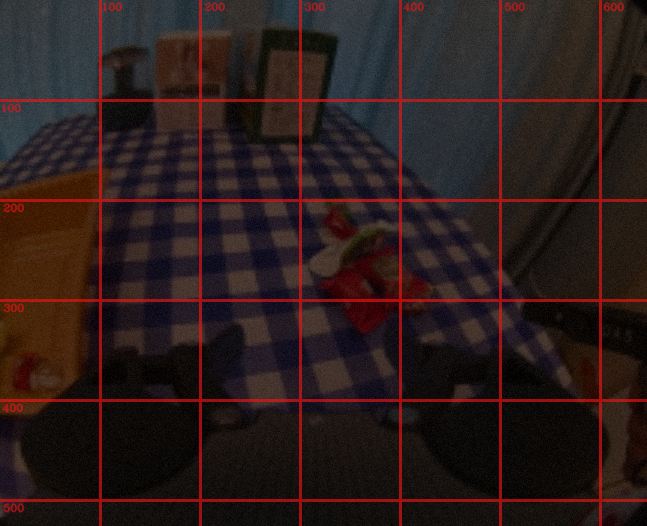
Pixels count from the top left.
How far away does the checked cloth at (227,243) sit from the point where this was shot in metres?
0.320 m.
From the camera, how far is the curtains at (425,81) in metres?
0.715 m.
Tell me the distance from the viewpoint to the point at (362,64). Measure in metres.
0.671 m.
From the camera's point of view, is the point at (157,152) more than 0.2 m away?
Yes.
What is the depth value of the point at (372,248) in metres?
0.336 m.
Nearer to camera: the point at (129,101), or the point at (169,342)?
The point at (169,342).
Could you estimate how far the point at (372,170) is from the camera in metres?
0.488 m.
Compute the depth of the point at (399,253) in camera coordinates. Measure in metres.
0.360 m.
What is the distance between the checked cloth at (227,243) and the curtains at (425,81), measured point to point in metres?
0.745 m.
